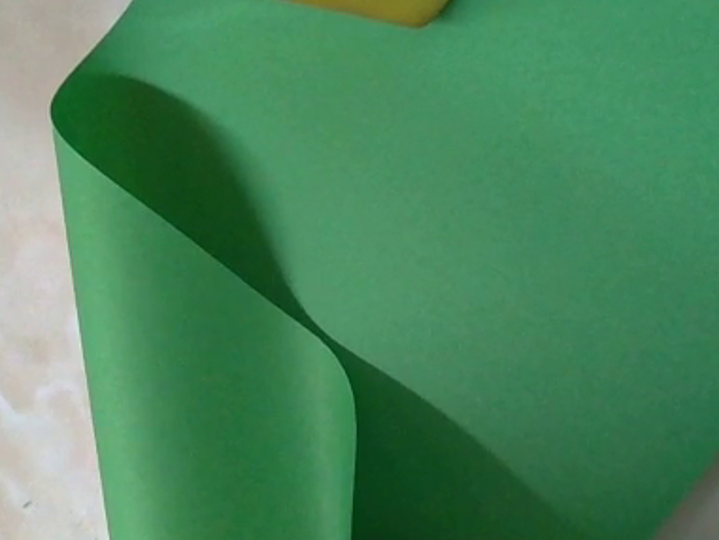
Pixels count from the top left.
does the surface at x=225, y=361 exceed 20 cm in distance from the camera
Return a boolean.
False
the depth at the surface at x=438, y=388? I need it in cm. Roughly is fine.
9 cm.
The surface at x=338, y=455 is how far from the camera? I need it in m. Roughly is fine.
0.09 m.
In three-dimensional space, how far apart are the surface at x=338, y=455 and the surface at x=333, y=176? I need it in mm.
36 mm.
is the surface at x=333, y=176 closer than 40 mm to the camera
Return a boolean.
False
